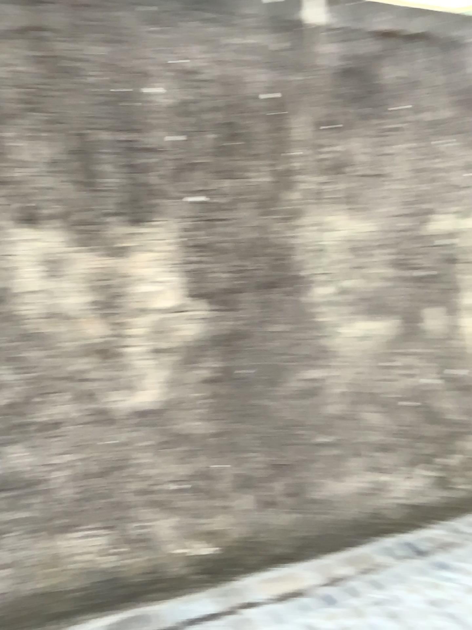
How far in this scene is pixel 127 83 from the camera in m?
2.08

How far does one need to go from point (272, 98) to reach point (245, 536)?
193cm

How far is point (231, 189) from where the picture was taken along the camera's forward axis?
2.27 metres

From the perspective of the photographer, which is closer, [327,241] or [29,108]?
[29,108]

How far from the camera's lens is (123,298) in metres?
2.07

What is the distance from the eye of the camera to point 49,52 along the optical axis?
77.1 inches

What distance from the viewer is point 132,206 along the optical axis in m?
2.09

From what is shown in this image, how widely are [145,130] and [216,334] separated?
88 cm

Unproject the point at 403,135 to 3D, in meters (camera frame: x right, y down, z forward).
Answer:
(0.84, -0.89, 2.65)

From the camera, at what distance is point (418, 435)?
2.71 meters

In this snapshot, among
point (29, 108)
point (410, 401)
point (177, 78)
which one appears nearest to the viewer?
point (29, 108)

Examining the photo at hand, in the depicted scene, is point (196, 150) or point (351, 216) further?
point (351, 216)

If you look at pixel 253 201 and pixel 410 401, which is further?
pixel 410 401

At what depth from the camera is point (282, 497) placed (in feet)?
7.75

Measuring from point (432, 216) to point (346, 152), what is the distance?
0.60 m

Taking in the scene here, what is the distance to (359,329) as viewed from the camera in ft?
8.32

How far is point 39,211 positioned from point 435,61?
83.7 inches

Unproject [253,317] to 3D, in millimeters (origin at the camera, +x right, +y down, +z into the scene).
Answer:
(71, 19, 2309)

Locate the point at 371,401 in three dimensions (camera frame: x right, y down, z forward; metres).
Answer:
(0.65, 0.43, 2.57)

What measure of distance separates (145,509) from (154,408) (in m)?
0.40

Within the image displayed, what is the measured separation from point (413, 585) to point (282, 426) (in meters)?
0.85

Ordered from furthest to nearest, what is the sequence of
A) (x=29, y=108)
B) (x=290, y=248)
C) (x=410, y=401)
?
(x=410, y=401) > (x=290, y=248) > (x=29, y=108)

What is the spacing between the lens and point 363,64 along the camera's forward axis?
2.55 metres
